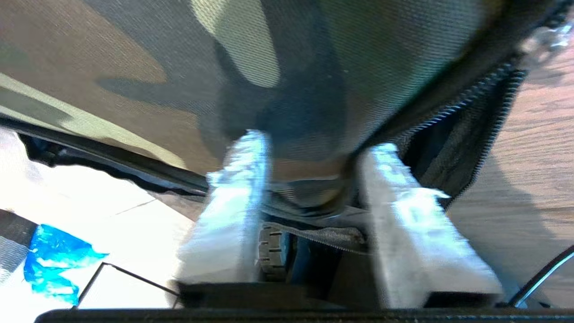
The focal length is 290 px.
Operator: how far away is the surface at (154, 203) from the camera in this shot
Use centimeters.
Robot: 71.1 centimeters
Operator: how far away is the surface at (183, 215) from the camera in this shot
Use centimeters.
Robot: 72.6 centimeters
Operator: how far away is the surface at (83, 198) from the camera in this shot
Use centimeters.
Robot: 85.3 centimeters
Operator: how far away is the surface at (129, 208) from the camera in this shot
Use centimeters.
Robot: 79.4 centimeters
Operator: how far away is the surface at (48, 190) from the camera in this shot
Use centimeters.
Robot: 89.0 centimeters
